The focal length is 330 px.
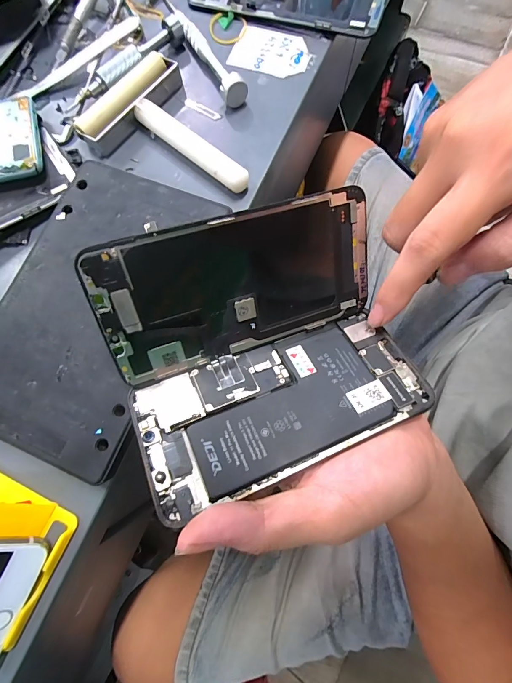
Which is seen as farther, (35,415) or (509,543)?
(509,543)

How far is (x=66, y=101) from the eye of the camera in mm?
250

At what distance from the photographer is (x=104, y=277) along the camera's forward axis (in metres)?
0.145

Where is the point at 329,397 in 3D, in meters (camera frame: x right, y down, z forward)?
(0.040, 0.031, 0.178)

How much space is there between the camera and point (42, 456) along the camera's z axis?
6.90 inches

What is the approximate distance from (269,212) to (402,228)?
78mm

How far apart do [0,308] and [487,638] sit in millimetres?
367

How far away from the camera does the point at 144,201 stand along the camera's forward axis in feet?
0.685

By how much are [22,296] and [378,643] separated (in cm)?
46.7

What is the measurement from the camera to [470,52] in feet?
3.770

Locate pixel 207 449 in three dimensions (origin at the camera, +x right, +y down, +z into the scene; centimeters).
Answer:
(-2.4, 5.3, 15.9)

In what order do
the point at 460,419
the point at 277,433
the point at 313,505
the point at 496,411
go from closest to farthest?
the point at 313,505, the point at 277,433, the point at 496,411, the point at 460,419

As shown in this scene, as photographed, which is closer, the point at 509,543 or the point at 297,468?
the point at 297,468

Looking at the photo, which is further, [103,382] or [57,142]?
[57,142]

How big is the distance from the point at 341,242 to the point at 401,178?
35.9 centimetres

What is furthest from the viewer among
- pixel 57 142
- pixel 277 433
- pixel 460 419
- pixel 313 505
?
pixel 460 419

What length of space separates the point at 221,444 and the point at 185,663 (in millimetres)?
323

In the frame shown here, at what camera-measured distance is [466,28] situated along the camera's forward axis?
1.172 m

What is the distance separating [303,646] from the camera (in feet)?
1.089

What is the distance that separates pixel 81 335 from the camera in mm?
190

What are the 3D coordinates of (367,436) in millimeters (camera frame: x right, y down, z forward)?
(57, 49, 166)

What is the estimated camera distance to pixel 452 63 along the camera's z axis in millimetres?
1147

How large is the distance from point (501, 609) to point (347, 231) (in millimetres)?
260
